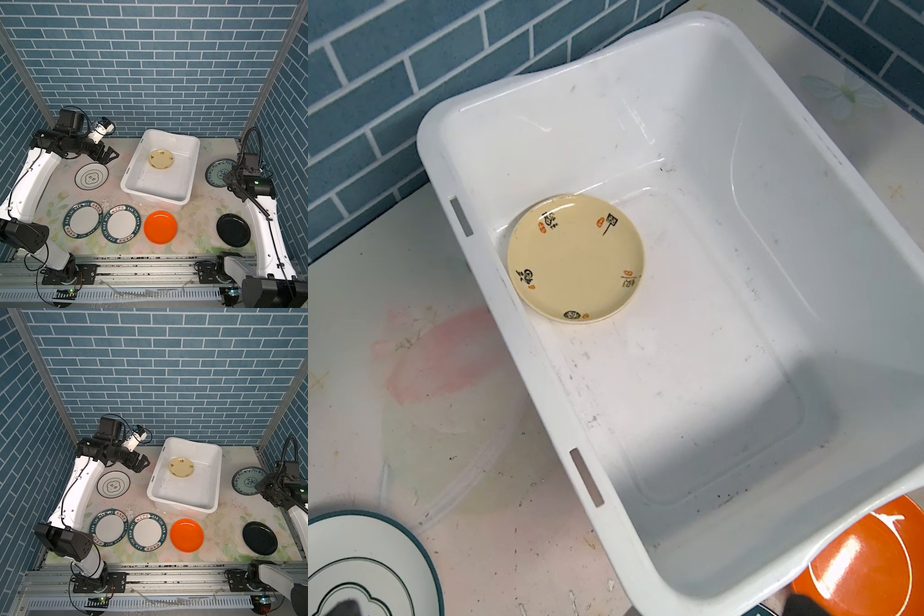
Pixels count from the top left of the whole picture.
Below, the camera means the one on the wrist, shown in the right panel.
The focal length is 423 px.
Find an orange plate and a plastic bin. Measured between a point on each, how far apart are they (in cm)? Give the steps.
Orange plate: at (879, 581), depth ≈ 39.6 cm
Plastic bin: at (866, 285), depth ≈ 36.7 cm
Offset in the image plane ≈ 25.3 cm
Depth offset = 39.6 - 36.7 = 2.9 cm
Distance = sqrt(offset in the image plane^2 + depth offset^2) = sqrt(25.3^2 + 2.9^2) = 25.5 cm
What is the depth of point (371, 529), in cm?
38.5
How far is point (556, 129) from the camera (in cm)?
41.8
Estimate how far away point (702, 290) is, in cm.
47.5
